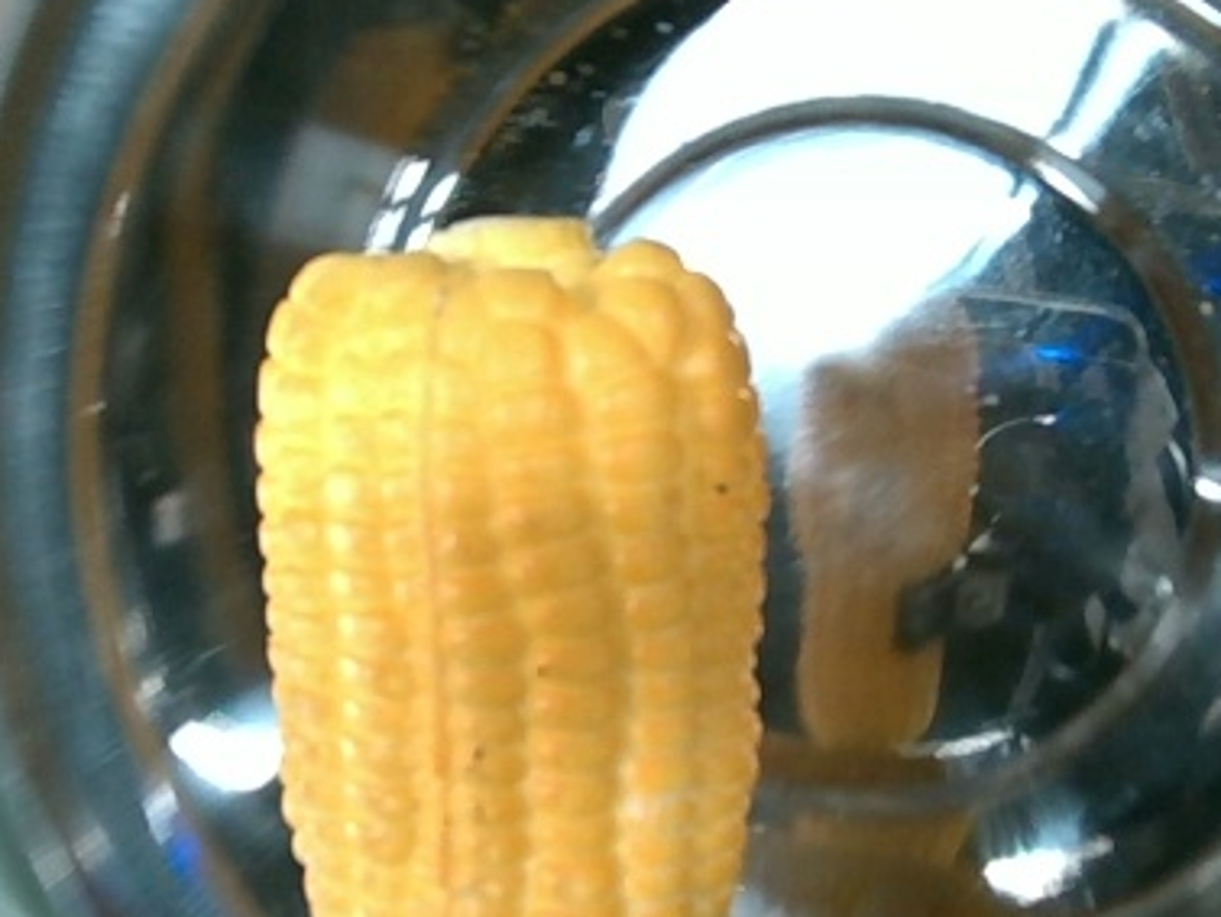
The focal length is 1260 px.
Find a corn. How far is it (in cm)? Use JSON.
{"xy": [510, 455], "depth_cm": 10.5}
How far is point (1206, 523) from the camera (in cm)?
23.7
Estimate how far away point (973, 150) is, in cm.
23.9
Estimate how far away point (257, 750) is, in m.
0.25
